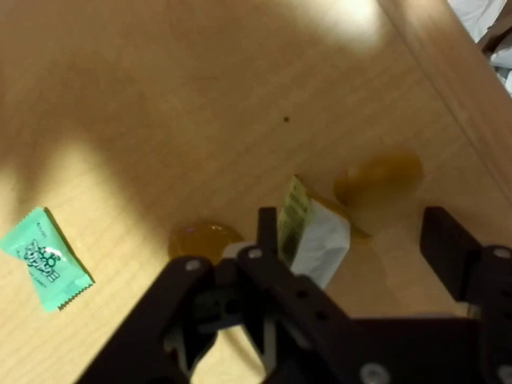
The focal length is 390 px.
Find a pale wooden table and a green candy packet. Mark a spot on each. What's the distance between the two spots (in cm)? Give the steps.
Pale wooden table: at (193, 128), depth ≈ 20.4 cm
Green candy packet: at (46, 259), depth ≈ 23.2 cm
Offset in the image plane ≈ 11.9 cm
Depth offset = 23.2 − 20.4 = 2.8 cm
Straight-line distance = √(offset in the image plane² + depth offset²) = √(11.9² + 2.8²) = 12.2 cm
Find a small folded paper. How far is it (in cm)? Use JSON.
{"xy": [324, 240], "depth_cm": 16.1}
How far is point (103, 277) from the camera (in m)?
0.234
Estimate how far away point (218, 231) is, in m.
0.202
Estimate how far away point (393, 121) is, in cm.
17.0
